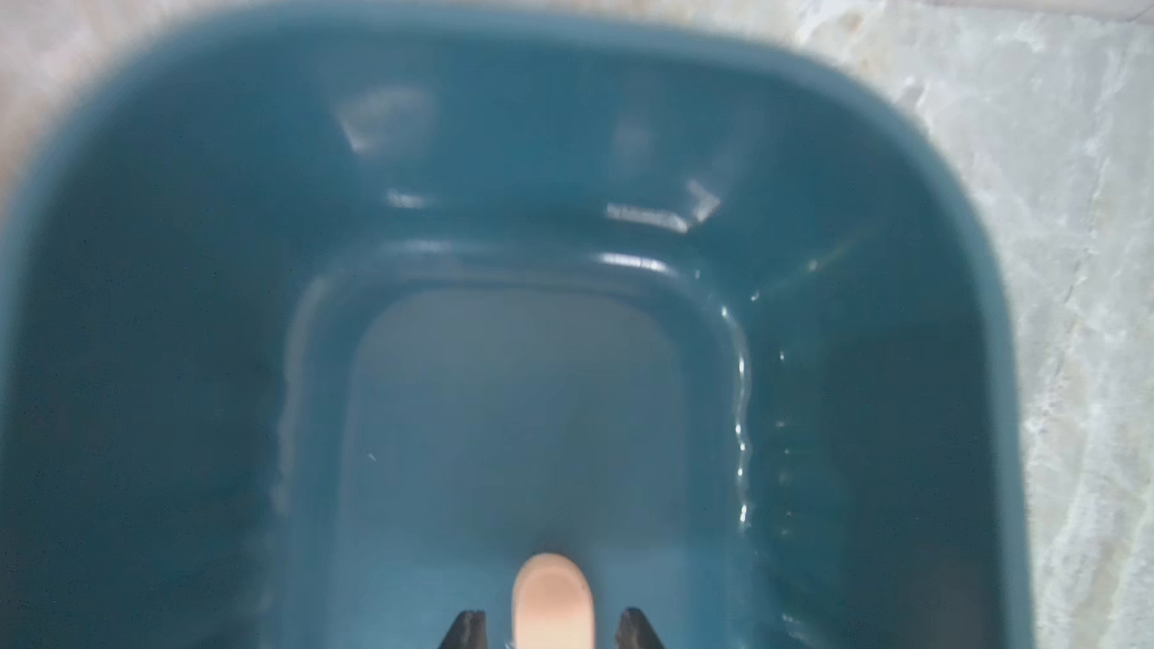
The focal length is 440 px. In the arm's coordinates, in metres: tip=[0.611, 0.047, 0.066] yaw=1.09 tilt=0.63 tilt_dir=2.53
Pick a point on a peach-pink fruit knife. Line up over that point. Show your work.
Peach-pink fruit knife: pixel (555, 640)
Spot straight below the gripper: (544, 595)
Offset right in the image ≈ 0.002 m
Offset up in the image ≈ -0.010 m
Image right, in the arm's axes = (cos(yaw), sin(yaw)) = (cos(1.09), sin(1.09)) = (0.462, 0.887)
Image up, in the arm's axes = (-sin(yaw), cos(yaw)) = (-0.887, 0.462)
Move = offset right · image right + offset up · image up = 0.002 · (0.462, 0.887) + (-0.010) · (-0.887, 0.462) = (0.010, -0.003) m
Goal = tip + move = (0.611, 0.047) + (0.010, -0.003) = (0.621, 0.044) m
Length of the move = √(0.010² + (-0.003)²) = 0.010 m
Lined up before moving (within 0.02 m)? 0.010 < 0.02, so yes
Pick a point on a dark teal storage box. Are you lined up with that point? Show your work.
Dark teal storage box: pixel (147, 371)
Spot straight below the gripper: (544, 595)
Offset right in the image ≈ -0.081 m
Offset up in the image ≈ 0.049 m
Image right, in the arm's axes = (cos(yaw), sin(yaw)) = (cos(1.09), sin(1.09)) = (0.462, 0.887)
Image up, in the arm's axes = (-sin(yaw), cos(yaw)) = (-0.887, 0.462)
Move = offset right · image right + offset up · image up = -0.081 · (0.462, 0.887) + 0.049 · (-0.887, 0.462) = (-0.081, -0.049) m
Goal = tip + move = (0.611, 0.047) + (-0.081, -0.049) = (0.530, -0.002) m
Length of the move = √((-0.081)² + (-0.049)²) = 0.095 m
Lined up (within 0.02 m)? 0.095 ≥ 0.02, so no
